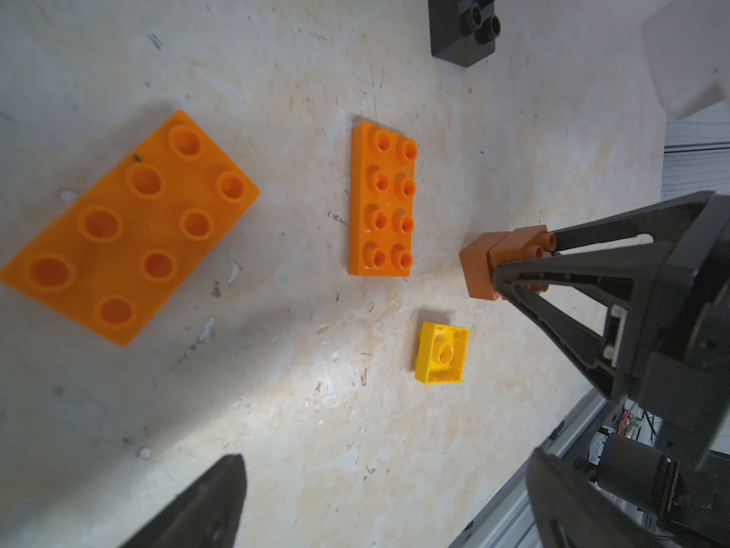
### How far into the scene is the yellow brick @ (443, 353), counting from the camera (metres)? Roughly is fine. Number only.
0.18

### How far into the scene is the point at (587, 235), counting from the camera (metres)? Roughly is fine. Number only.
0.15

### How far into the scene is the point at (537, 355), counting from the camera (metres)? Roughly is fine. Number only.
0.26

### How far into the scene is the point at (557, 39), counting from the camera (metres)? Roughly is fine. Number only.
0.24

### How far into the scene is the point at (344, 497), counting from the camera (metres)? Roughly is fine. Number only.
0.15

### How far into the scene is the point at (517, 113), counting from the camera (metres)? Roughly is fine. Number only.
0.22

